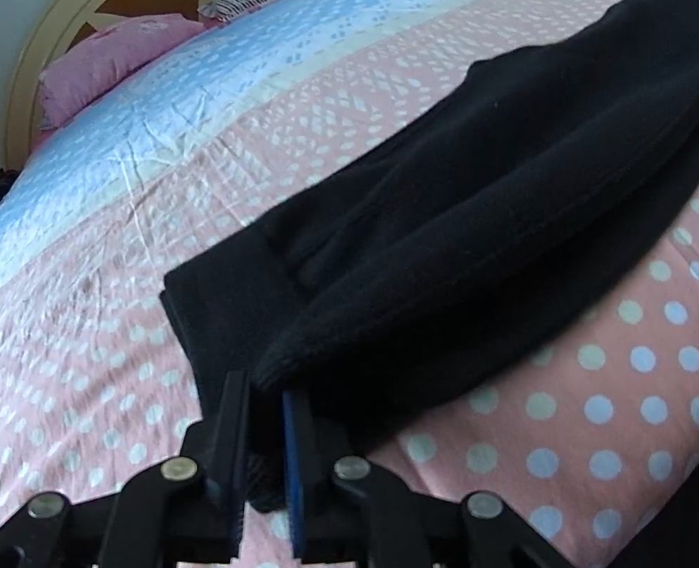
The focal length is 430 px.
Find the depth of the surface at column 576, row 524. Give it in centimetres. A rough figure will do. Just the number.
9

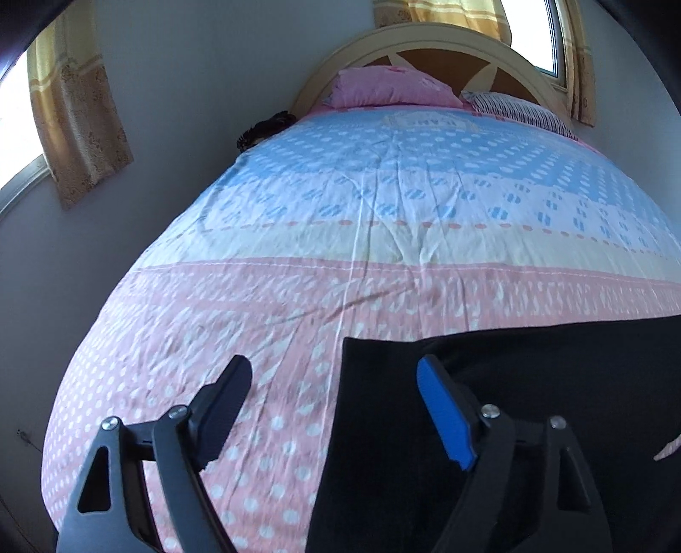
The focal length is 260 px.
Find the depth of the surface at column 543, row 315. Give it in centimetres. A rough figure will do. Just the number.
17

